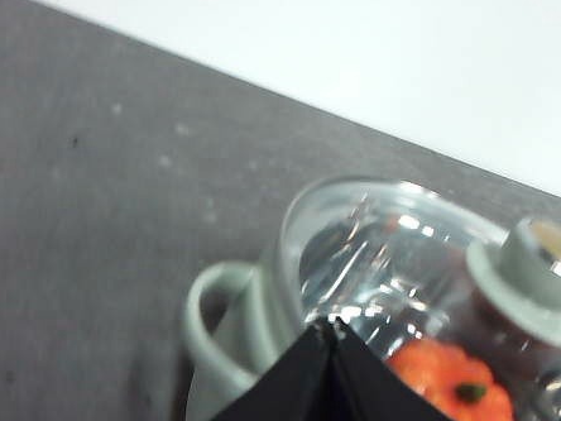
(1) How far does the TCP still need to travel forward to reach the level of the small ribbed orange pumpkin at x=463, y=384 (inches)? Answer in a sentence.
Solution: The approach-axis offset between the TCP and the small ribbed orange pumpkin at x=463, y=384 is 5.3 inches.
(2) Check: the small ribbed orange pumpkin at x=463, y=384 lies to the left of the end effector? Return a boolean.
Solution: False
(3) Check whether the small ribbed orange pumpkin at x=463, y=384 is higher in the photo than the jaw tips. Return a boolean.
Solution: False.
